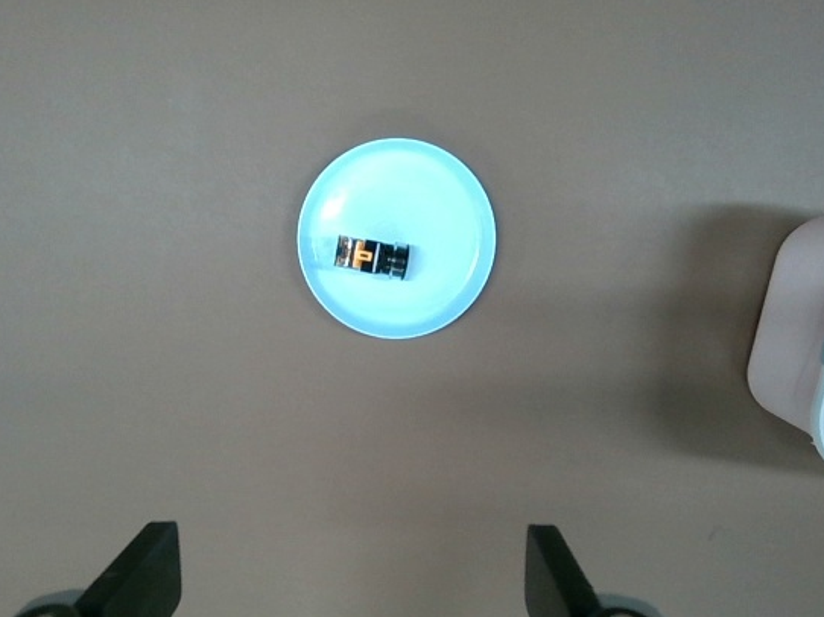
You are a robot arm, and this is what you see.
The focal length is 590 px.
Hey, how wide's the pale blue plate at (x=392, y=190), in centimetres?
18.5 centimeters, roughly.
